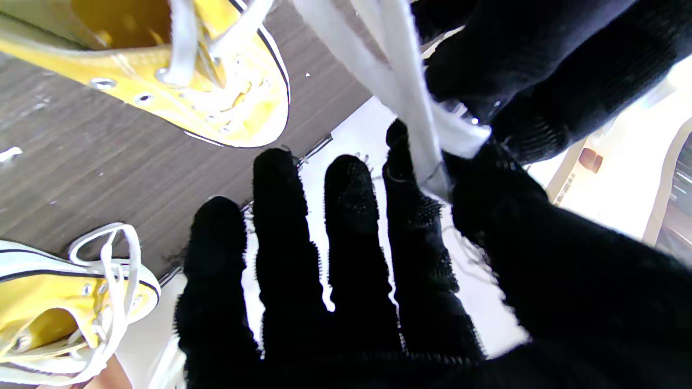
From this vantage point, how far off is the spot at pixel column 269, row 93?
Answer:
7.9 in
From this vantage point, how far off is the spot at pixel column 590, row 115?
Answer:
3.1 in
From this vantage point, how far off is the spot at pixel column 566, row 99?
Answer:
3.1 in
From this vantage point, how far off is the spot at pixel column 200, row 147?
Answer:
11.0 in
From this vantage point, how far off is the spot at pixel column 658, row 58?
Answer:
2.8 in
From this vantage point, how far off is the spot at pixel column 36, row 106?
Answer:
5.6 in
